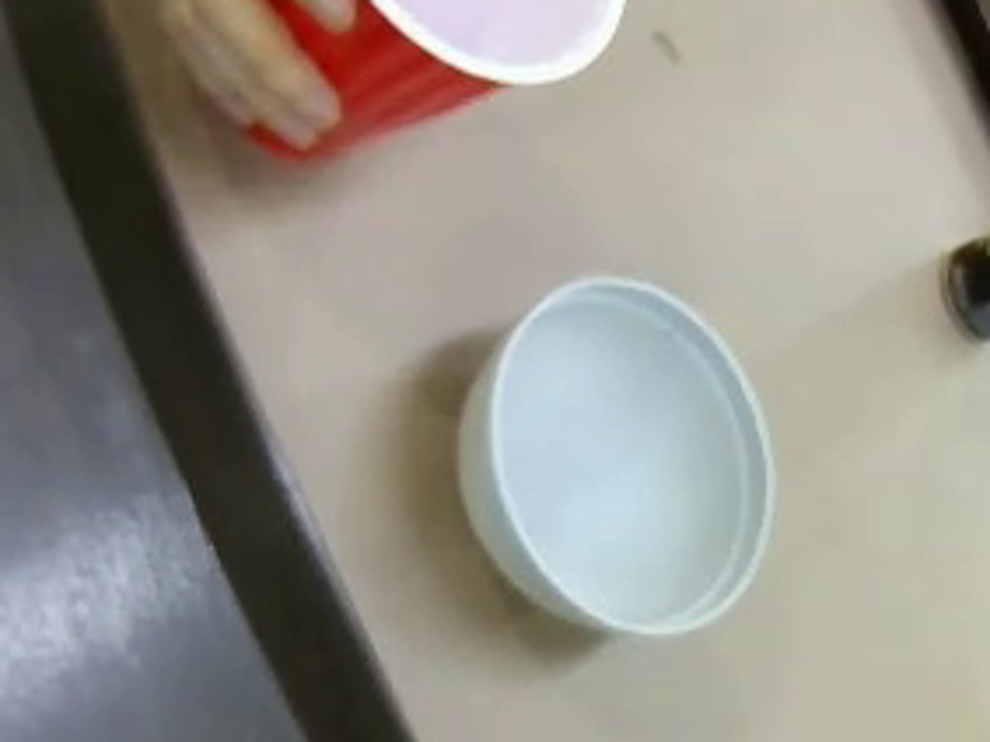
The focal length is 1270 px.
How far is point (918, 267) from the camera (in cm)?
61.4
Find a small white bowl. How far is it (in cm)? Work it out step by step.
Location: (617, 481)
Edge pixels: (501, 346), (744, 588)
Span in pixels = √((744 − 501)² + (588 − 346)²) = 343 px
True span ≈ 11.4 cm
Distance = focal length × true span / span in pixels = 1270 × 11.4 / 343 = 42.2 cm
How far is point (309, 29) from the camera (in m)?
0.32
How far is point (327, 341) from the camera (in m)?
0.39
